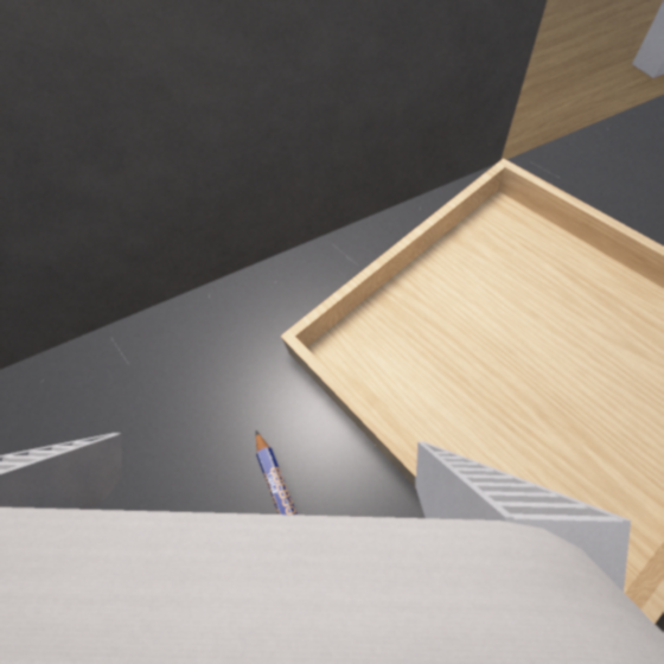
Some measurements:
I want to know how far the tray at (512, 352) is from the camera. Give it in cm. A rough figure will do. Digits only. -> 29
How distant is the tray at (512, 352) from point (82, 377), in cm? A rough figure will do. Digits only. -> 31
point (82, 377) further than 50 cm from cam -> No.
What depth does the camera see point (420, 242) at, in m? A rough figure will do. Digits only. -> 0.32
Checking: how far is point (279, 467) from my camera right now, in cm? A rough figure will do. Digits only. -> 27
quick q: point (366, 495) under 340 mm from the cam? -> Yes.
